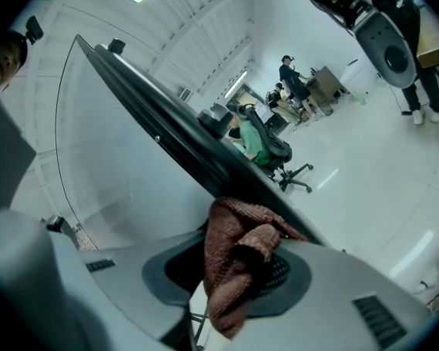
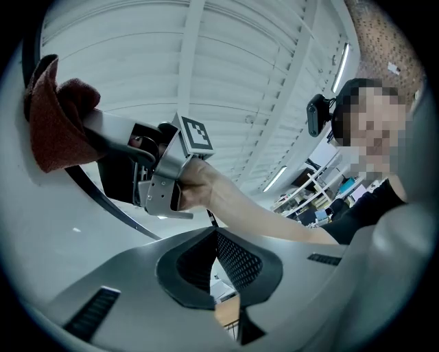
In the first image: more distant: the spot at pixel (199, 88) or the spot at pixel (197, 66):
The spot at pixel (199, 88)
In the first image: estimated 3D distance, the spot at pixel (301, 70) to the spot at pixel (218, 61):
7 ft
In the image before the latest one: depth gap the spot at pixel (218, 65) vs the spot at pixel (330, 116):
3 ft
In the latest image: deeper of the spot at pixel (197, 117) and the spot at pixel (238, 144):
The spot at pixel (238, 144)
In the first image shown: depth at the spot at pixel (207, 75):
8 ft
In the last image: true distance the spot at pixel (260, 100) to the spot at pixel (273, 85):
1 ft
